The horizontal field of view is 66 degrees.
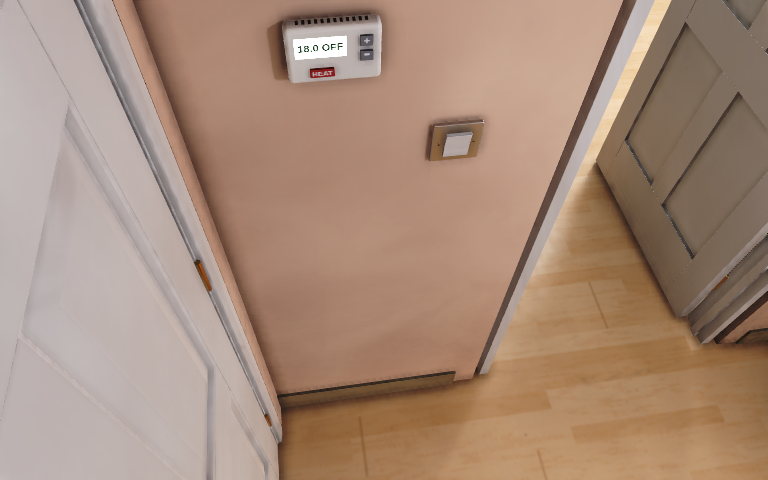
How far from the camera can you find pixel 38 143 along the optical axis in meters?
0.464

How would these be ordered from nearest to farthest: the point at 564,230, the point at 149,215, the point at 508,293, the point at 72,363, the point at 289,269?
the point at 72,363 → the point at 149,215 → the point at 289,269 → the point at 508,293 → the point at 564,230

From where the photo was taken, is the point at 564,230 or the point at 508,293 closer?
the point at 508,293

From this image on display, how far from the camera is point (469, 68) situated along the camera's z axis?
885 mm

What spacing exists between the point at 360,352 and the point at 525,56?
3.431 ft

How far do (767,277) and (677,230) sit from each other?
1.255 ft

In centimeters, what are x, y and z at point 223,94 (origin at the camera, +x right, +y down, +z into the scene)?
(-23.3, -21.1, 85.6)

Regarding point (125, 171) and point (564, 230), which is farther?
point (564, 230)

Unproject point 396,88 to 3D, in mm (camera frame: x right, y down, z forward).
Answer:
(19, -230, 896)

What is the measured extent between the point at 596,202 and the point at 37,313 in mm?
2329

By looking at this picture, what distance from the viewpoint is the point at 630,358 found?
2.071m

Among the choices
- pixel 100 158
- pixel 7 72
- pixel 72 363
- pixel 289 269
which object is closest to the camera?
pixel 7 72

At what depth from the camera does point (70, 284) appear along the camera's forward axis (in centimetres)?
50.1

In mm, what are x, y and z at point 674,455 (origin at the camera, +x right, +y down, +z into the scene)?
(930, 690, 1887)

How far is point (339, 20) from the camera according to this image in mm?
769

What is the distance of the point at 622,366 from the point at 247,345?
4.455 feet

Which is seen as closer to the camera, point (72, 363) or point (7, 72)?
point (7, 72)

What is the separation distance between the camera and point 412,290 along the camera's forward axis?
1.433m

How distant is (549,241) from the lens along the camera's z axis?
234.4 cm

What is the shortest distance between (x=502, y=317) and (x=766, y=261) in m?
0.807

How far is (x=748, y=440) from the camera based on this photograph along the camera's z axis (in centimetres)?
192.0

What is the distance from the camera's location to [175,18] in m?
0.745

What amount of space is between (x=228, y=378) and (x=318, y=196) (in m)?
0.405
